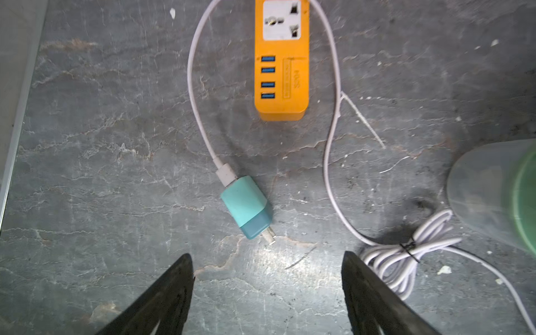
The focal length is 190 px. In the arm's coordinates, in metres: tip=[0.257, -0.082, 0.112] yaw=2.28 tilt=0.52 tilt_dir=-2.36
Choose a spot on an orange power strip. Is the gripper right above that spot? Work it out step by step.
Orange power strip: at (281, 58)
Where the gripper would land: (270, 227)
Offset right in the image ≈ 0.011 m
Offset up in the image ≈ 0.140 m
Image right, in the arm's axes = (cos(yaw), sin(yaw)) = (cos(2.28), sin(2.28)) = (-0.651, 0.759)
Image up, in the arm's axes = (-sin(yaw), cos(yaw)) = (-0.759, -0.651)
Move = offset right * image right + offset up * image up = 0.011 * (-0.651, 0.759) + 0.140 * (-0.759, -0.651) = (-0.113, -0.083) m
Target = tip + move = (0.257, -0.082) + (-0.113, -0.083) = (0.144, -0.165) m
Distance to move = sqrt((-0.113)^2 + (-0.083)^2) = 0.140 m
Lined up (within 0.02 m)? 0.140 >= 0.02, so no
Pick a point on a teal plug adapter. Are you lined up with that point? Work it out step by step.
Teal plug adapter: at (246, 208)
Where the gripper would land: (270, 227)
Offset right in the image ≈ -0.020 m
Offset up in the image ≈ 0.015 m
Image right, in the arm's axes = (cos(yaw), sin(yaw)) = (cos(2.28), sin(2.28)) = (-0.651, 0.759)
Image up, in the arm's axes = (-sin(yaw), cos(yaw)) = (-0.759, -0.651)
Move = offset right * image right + offset up * image up = -0.020 * (-0.651, 0.759) + 0.015 * (-0.759, -0.651) = (0.002, -0.025) m
Target = tip + move = (0.257, -0.082) + (0.002, -0.025) = (0.259, -0.107) m
Distance to move = sqrt(0.002^2 + (-0.025)^2) = 0.025 m
Lined up (within 0.02 m)? 0.025 >= 0.02, so no
